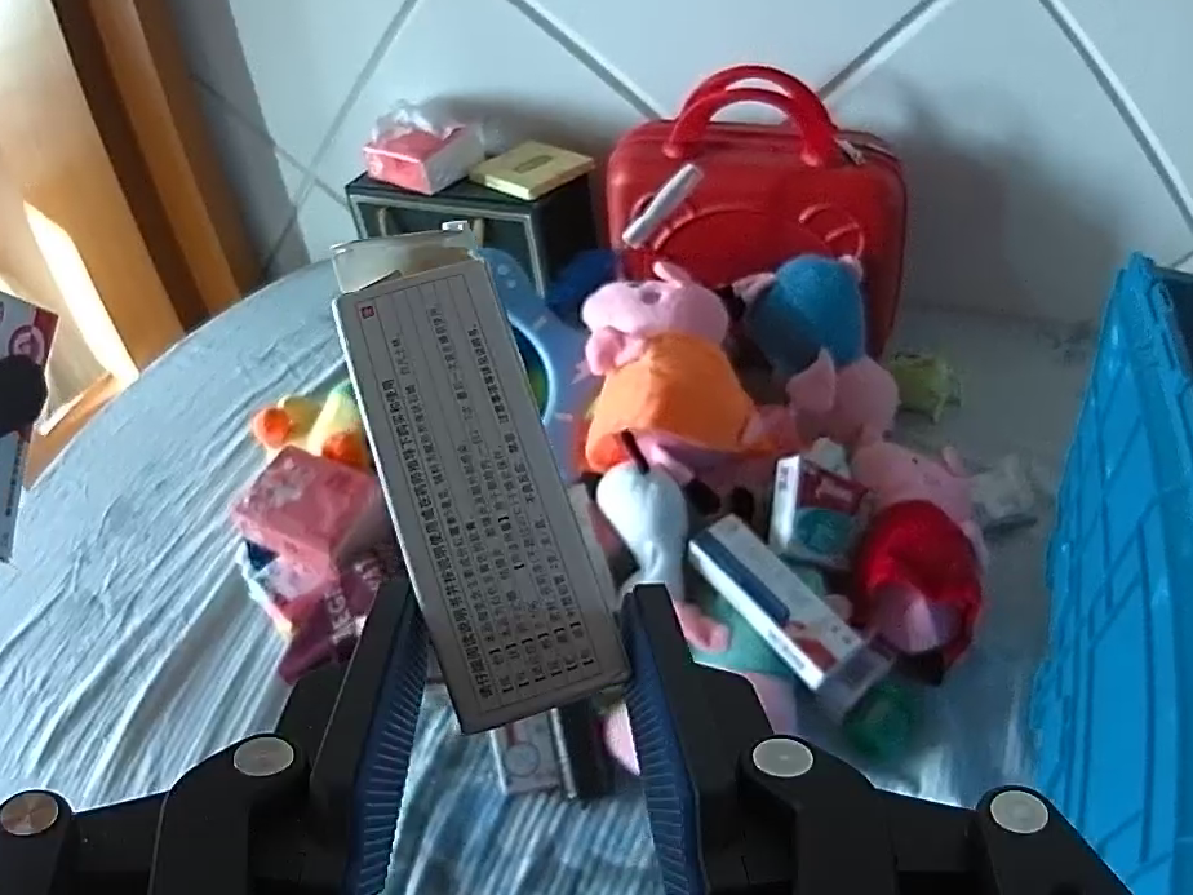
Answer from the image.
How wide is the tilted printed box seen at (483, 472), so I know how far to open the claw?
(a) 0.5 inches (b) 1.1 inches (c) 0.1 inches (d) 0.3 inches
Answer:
(b)
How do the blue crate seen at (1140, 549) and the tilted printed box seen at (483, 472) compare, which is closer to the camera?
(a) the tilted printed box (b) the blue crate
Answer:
(a)
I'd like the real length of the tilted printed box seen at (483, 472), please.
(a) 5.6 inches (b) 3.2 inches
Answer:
(b)
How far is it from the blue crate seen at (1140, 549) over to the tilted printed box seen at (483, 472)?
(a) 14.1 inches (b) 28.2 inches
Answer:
(a)
